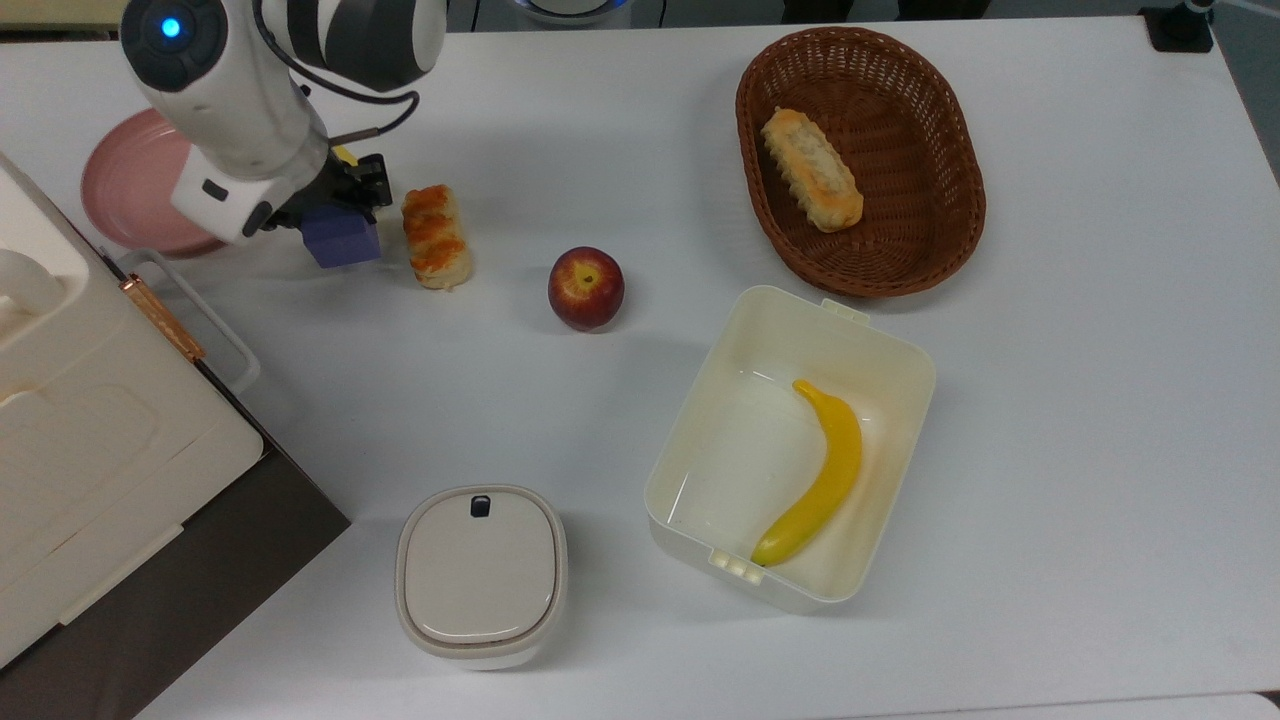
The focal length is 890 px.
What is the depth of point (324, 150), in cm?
71.2
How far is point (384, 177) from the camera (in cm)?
80.5
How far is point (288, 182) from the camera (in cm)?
68.9
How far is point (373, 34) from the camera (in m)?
0.596
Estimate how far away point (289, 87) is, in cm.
62.8
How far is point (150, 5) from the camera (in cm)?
54.8
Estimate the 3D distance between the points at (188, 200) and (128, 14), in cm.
16.4
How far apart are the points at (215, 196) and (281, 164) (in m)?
0.060
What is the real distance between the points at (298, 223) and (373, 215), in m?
0.071
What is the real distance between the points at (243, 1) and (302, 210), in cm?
21.2
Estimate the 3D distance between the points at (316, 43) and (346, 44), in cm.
2.5
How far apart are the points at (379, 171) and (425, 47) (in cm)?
20.5
